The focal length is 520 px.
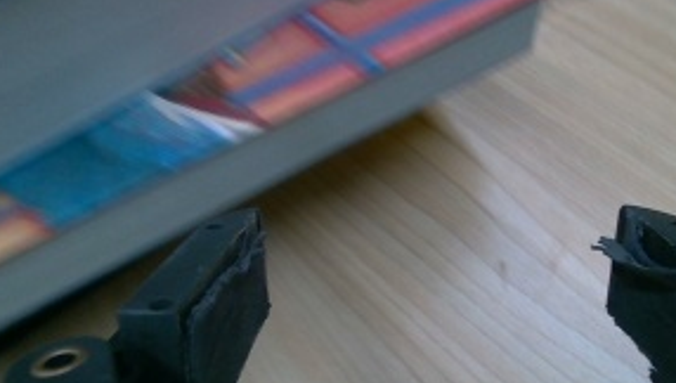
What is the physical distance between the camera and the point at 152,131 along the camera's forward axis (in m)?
0.124

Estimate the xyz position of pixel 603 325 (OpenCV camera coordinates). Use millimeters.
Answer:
(86, 43, 157)

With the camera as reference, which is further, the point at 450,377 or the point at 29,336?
the point at 29,336

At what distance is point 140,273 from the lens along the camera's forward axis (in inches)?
7.49

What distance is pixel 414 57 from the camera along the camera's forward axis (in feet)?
0.432

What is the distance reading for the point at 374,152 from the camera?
0.208 meters

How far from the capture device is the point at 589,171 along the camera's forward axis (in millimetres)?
190

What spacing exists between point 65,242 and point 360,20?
0.088 m

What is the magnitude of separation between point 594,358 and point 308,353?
0.297 feet

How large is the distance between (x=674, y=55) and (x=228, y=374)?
9.29 inches

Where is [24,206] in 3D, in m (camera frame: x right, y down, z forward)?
(-0.066, 0.003, 0.116)

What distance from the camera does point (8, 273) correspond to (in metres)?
0.114

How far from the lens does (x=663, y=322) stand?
7.7 cm

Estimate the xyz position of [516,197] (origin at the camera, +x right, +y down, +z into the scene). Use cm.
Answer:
(6.7, 0.2, 18.7)

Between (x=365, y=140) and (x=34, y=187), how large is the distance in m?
0.122

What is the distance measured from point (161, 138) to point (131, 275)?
0.086m

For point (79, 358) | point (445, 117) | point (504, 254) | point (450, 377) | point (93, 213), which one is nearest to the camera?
point (79, 358)

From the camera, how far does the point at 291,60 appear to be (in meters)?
0.133

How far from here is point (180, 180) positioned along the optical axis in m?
0.121

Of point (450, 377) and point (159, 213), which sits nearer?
point (159, 213)

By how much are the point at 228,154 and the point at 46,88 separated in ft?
0.134

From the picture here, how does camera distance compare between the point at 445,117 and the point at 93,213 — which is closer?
the point at 93,213

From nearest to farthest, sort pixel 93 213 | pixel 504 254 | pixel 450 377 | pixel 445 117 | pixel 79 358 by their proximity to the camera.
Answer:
pixel 79 358 → pixel 93 213 → pixel 450 377 → pixel 504 254 → pixel 445 117
